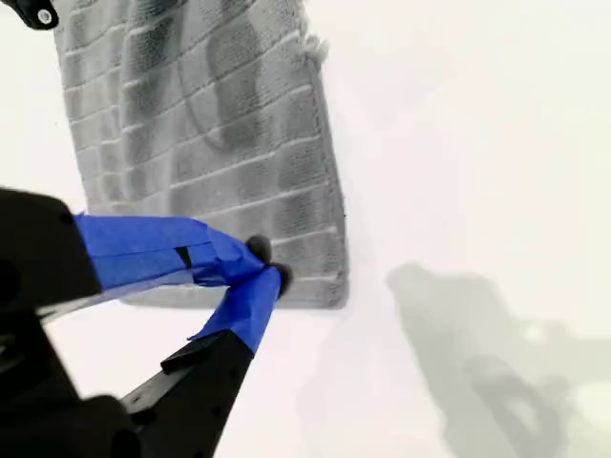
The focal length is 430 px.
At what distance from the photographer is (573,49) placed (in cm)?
14.3

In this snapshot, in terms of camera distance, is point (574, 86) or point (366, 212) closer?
point (574, 86)

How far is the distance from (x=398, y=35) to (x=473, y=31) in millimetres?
30

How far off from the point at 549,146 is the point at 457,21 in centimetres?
5.9

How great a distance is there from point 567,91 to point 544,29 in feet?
0.075

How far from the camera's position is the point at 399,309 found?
0.195 m

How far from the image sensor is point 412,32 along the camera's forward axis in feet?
0.577

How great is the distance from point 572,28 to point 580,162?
4.4 centimetres

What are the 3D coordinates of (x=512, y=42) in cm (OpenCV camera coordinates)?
(7.3, -6.6, 15.5)

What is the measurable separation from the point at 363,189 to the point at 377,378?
0.089 meters

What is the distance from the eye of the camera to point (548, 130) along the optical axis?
15.1 cm

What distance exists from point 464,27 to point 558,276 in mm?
99

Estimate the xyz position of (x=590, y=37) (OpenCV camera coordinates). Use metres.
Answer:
(0.091, -0.062, 0.140)

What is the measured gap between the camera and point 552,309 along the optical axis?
15.6 cm

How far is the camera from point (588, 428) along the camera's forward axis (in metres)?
0.152

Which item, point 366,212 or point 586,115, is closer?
point 586,115

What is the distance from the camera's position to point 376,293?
0.199 meters

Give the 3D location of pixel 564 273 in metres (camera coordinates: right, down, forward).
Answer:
(0.090, 0.016, 0.153)

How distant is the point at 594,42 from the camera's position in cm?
13.9

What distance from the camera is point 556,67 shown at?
147 millimetres
